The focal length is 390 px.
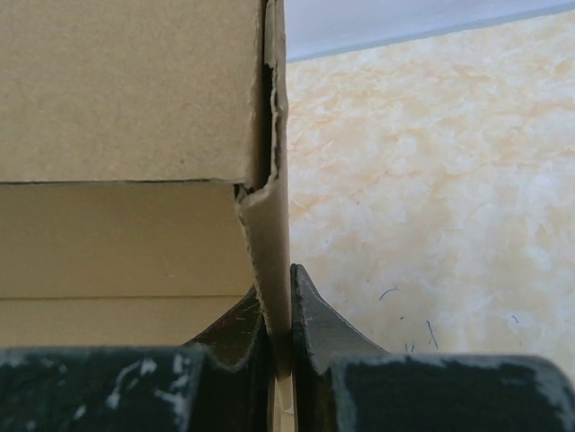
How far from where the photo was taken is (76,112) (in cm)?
7.2

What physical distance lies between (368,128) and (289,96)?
0.15m

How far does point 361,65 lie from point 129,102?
0.51 metres

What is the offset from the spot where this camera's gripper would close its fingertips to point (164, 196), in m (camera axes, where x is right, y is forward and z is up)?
(-0.049, 0.010, 0.029)

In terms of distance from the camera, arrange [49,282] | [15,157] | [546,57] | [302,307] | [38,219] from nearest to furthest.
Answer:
[15,157] → [302,307] → [38,219] → [49,282] → [546,57]

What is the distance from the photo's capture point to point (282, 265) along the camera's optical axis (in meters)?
0.08

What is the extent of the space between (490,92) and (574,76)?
0.07 metres

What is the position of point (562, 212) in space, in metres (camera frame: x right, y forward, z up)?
(0.238, 0.327, 0.003)

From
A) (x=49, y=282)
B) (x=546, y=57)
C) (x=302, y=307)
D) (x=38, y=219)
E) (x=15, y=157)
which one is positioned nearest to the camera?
(x=15, y=157)

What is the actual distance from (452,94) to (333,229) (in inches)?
8.06

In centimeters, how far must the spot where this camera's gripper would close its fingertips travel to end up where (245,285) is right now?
7.6

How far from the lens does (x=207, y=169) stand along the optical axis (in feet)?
0.21

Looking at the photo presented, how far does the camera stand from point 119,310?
0.745 feet

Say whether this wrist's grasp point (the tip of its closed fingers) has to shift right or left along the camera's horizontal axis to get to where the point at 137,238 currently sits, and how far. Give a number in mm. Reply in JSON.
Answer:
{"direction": "left", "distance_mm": 69}

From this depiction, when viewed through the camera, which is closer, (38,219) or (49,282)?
(38,219)

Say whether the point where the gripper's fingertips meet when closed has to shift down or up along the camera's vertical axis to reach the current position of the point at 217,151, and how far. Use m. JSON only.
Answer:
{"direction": "up", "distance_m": 0.032}

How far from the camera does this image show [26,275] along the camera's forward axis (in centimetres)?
21.0

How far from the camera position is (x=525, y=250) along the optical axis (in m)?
0.33

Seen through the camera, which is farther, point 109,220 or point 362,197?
point 362,197

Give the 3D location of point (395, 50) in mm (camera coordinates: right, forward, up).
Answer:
(143, 510, 218)

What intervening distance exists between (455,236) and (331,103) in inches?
9.93

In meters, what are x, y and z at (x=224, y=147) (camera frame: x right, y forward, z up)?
(-0.011, 0.067, 0.012)

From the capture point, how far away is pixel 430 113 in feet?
1.44

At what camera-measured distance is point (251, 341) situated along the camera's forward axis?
0.08m

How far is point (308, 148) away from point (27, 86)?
436 mm

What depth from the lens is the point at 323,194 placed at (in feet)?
1.50
